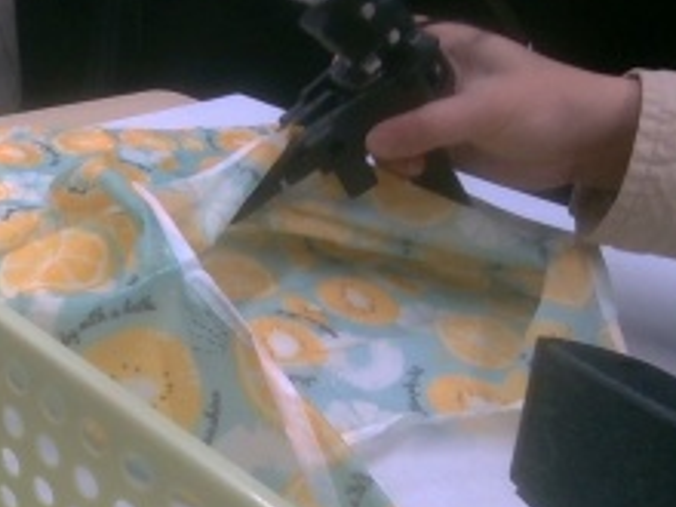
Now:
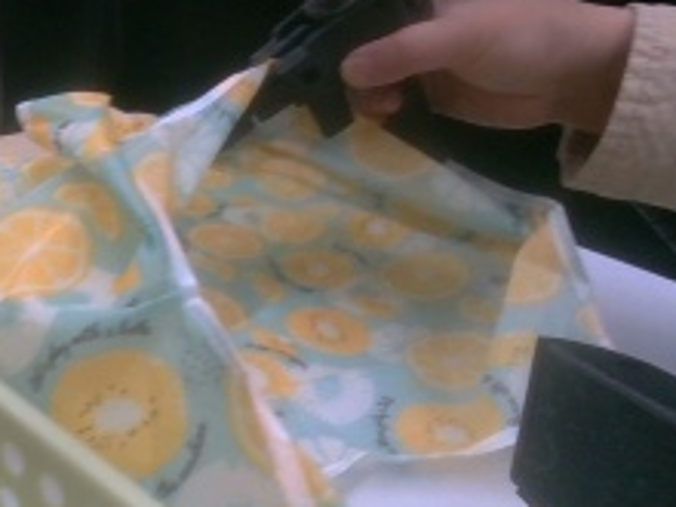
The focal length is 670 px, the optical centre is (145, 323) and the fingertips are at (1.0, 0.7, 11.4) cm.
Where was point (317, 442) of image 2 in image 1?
[350, 405]
